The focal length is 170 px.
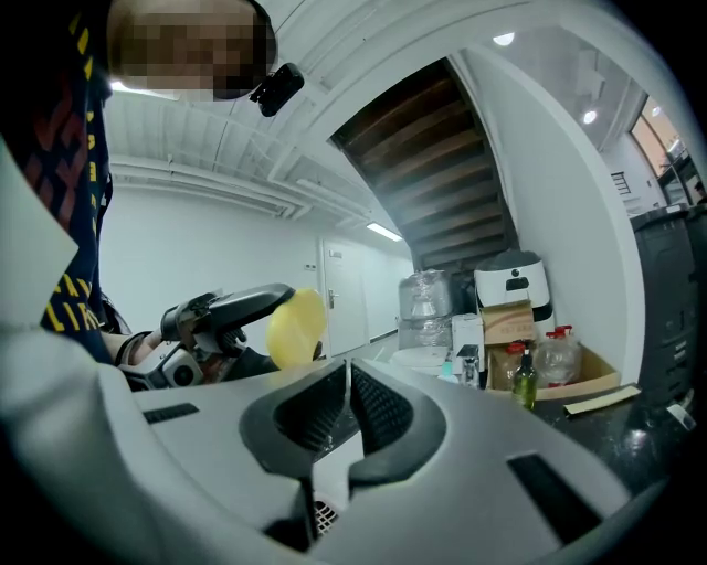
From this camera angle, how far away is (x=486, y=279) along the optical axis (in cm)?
102.8

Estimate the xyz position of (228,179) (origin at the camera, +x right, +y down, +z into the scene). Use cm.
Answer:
(-139.6, -113.0, 145.3)

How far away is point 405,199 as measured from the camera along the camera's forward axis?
5.594 feet

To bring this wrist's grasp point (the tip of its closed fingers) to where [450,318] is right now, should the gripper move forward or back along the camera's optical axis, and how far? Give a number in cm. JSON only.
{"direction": "forward", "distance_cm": 114.0}

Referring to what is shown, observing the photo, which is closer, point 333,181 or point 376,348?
point 333,181

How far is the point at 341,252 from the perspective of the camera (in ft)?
10.273

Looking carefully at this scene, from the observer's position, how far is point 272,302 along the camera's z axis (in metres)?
0.122

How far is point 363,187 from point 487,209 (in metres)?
1.547

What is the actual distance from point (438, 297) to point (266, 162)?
2402 mm

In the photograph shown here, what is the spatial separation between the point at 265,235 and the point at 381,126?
192.4cm

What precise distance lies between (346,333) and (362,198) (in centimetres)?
236.5

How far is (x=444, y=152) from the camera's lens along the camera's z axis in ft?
3.872

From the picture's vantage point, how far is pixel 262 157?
1563mm

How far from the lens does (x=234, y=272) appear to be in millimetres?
1790

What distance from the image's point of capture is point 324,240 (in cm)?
287.5

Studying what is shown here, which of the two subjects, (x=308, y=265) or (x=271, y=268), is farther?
(x=308, y=265)

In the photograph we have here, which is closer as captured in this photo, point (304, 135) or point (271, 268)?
point (304, 135)

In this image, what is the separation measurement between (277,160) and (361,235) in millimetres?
2450

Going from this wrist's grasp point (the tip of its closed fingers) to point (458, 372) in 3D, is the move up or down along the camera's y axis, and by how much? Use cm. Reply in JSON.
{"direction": "down", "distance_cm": 17.8}

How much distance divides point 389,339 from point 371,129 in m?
3.698

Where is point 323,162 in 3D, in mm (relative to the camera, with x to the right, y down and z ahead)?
(-317, -1284, 1600)

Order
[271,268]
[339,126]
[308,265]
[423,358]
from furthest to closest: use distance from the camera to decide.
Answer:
1. [308,265]
2. [271,268]
3. [339,126]
4. [423,358]

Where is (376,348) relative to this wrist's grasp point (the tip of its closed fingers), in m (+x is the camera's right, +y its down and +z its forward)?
(0.487, 1.320, 3.052)

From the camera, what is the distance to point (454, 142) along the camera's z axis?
110.3 cm

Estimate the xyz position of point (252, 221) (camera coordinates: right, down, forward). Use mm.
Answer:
(-1367, -800, 2024)

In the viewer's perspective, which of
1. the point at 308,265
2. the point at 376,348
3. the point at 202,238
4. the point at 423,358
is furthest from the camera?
the point at 376,348

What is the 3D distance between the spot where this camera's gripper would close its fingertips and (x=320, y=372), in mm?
23
